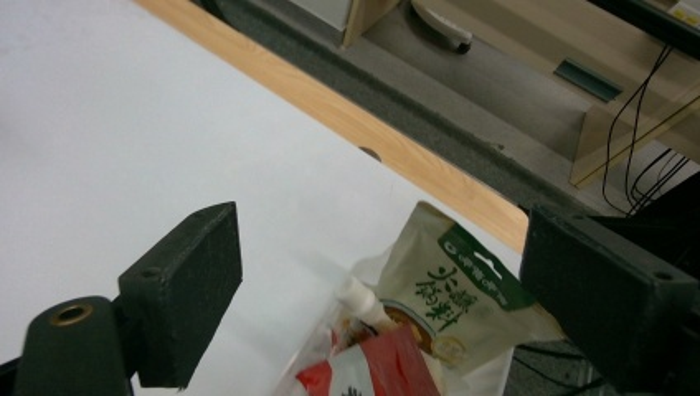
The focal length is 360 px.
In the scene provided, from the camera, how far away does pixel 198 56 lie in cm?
50.2

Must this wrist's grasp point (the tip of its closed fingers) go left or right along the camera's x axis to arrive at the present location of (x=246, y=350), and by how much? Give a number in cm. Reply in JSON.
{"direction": "left", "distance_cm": 10.1}

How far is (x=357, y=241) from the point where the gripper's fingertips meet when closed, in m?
0.30

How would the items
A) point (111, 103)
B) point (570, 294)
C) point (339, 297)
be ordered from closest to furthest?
point (570, 294) < point (339, 297) < point (111, 103)

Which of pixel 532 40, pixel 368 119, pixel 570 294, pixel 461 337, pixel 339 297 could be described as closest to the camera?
pixel 570 294

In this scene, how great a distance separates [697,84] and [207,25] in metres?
1.35

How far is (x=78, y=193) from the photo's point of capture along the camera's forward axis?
14.18 inches

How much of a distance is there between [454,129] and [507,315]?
1.34m

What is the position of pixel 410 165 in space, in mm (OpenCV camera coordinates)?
(88, -46, 516)

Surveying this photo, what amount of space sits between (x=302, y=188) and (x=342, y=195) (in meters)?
0.05

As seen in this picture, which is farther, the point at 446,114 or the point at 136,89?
the point at 446,114

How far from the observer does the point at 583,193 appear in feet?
4.80

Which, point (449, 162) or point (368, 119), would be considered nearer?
point (368, 119)

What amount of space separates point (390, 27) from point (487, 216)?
5.068ft

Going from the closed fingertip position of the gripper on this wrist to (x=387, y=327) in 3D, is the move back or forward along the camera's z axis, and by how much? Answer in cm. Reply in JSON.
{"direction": "forward", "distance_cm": 10.1}

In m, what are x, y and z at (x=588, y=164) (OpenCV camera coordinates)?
(0.951, -0.133, 1.416)

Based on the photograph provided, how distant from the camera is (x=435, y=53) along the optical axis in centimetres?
174.3

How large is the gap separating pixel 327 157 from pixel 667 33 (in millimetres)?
841

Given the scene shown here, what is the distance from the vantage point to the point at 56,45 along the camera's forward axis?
0.46 metres

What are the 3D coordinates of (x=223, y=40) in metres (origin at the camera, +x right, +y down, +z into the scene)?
(-0.197, -0.247, 0.561)

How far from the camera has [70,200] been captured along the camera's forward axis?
0.35m

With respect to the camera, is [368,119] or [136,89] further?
[368,119]

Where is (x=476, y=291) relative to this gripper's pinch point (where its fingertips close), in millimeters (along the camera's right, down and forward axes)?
(89, 66, 164)

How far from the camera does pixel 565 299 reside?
84mm

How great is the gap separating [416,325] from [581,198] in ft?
4.73

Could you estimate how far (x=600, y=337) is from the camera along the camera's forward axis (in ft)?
0.24

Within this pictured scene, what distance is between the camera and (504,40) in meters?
1.26
